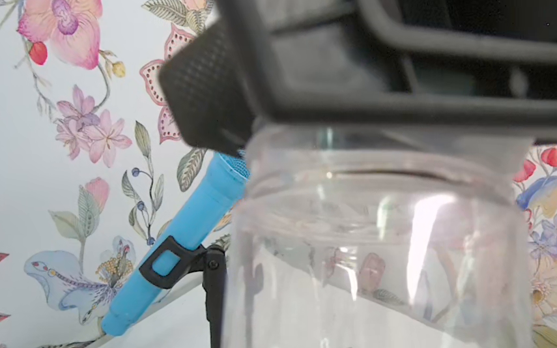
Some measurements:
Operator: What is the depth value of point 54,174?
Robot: Point 54,174 sits about 58.9 cm away.
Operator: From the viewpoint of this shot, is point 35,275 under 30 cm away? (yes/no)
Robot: no
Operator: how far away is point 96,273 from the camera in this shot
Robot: Estimated at 65.5 cm.
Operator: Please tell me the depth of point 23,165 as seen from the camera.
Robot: Close to 55.9 cm.
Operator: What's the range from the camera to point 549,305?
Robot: Around 60.1 cm.
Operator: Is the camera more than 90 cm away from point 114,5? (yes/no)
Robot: no
